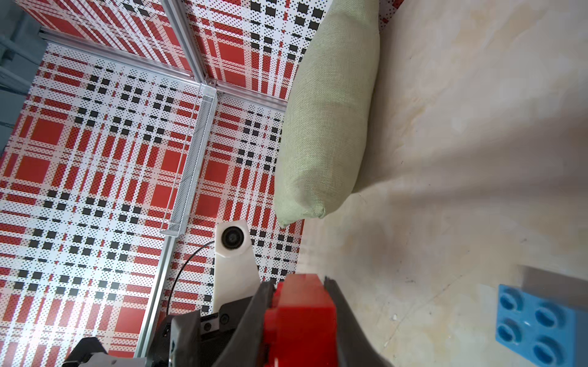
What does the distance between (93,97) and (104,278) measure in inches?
21.37

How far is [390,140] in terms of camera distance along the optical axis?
313 millimetres

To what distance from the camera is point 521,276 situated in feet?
0.441

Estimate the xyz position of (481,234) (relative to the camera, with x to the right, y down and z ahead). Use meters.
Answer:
(0.147, 0.040, 0.163)

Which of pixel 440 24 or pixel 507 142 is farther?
pixel 440 24

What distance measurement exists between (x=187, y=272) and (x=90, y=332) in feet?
0.963

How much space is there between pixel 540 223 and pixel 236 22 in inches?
24.16

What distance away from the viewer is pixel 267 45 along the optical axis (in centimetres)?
55.6

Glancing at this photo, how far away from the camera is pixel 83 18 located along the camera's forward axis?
57.4cm

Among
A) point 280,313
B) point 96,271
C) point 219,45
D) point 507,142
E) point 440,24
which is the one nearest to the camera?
point 280,313

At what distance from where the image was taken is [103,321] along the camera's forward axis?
61.8cm

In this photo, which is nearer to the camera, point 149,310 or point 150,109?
point 149,310

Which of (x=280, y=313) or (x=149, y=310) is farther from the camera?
(x=149, y=310)

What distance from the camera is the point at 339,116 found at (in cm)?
29.2

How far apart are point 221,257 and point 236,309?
4.7 centimetres

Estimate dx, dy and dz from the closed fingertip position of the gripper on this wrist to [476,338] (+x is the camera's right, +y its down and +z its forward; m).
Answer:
(0.133, 0.059, 0.057)

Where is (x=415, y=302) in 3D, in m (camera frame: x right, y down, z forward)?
(0.122, 0.117, 0.210)

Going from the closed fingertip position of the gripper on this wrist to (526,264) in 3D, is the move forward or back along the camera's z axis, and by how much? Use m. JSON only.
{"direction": "forward", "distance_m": 0.038}

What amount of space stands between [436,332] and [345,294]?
177 mm

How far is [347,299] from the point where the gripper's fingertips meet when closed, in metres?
0.291

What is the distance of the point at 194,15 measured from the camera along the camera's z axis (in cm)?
49.6

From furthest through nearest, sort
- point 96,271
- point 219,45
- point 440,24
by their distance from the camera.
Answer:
point 96,271 > point 219,45 > point 440,24

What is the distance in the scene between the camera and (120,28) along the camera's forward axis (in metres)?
0.586

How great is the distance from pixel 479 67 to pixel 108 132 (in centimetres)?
92.4

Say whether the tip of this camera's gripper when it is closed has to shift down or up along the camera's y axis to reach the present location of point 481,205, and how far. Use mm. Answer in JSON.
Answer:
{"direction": "up", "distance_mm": 31}

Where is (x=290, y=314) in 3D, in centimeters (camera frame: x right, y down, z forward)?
(-0.2, 3.9, 6.4)

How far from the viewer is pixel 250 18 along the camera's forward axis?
0.488m
